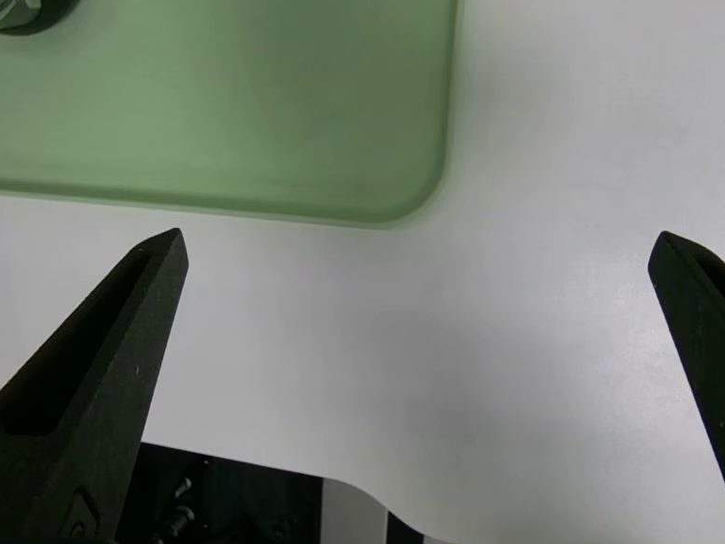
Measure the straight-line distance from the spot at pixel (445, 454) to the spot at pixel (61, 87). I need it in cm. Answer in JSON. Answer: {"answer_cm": 27.9}
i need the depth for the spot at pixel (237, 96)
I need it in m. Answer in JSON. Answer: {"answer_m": 0.303}
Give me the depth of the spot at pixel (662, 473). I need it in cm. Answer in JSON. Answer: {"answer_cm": 28.5}
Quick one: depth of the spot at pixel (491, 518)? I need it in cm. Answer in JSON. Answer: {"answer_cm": 31.3}
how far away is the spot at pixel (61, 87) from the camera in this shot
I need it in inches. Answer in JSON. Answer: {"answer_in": 12.8}
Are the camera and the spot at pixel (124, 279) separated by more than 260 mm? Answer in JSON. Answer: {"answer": false}
